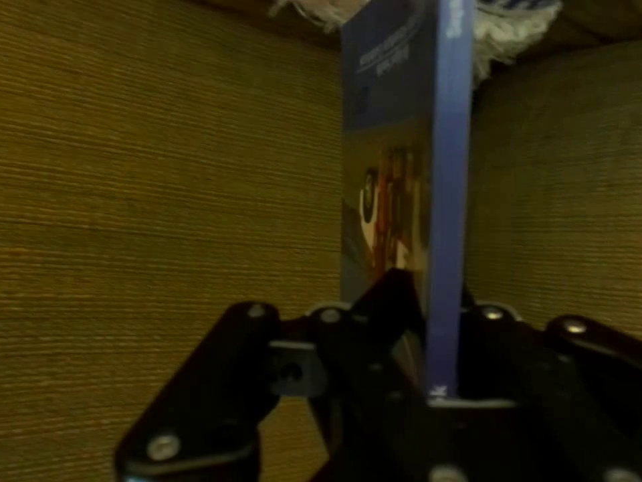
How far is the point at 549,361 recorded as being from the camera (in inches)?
3.94

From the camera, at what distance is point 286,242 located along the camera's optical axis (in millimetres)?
384

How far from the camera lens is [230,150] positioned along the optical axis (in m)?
0.365

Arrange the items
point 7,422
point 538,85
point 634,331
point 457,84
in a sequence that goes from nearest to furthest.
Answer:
1. point 457,84
2. point 7,422
3. point 634,331
4. point 538,85

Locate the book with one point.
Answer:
[412,154]

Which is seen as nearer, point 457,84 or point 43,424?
point 457,84

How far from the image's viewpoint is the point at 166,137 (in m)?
0.344

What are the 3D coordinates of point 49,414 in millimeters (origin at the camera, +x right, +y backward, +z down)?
(-168, -303, 107)

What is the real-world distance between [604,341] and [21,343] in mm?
310

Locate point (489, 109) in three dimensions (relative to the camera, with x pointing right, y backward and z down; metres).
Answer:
(0.156, -0.455, -0.122)

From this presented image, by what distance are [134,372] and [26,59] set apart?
0.210 metres

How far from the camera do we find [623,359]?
108mm

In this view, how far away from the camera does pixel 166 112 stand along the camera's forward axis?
344 millimetres

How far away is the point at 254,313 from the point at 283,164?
270 millimetres

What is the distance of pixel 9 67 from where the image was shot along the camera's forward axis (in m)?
0.300

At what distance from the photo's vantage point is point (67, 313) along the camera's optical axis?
1.017ft

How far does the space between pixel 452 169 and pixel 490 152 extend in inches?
13.52

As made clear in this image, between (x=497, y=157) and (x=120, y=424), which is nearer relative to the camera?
(x=120, y=424)
